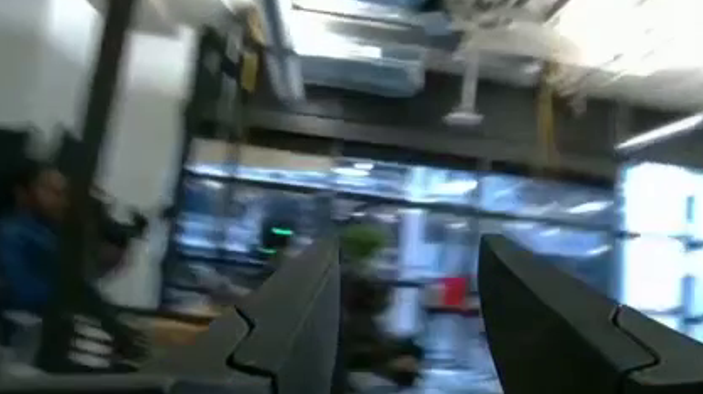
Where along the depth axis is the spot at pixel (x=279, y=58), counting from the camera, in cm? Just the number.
400.8
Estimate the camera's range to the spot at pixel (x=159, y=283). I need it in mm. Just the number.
3135
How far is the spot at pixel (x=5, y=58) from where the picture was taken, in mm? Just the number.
3396
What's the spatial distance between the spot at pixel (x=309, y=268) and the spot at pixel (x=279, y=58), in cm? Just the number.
408.5
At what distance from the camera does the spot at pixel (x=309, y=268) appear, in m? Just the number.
0.090
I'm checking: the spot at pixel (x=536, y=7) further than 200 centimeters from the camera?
yes
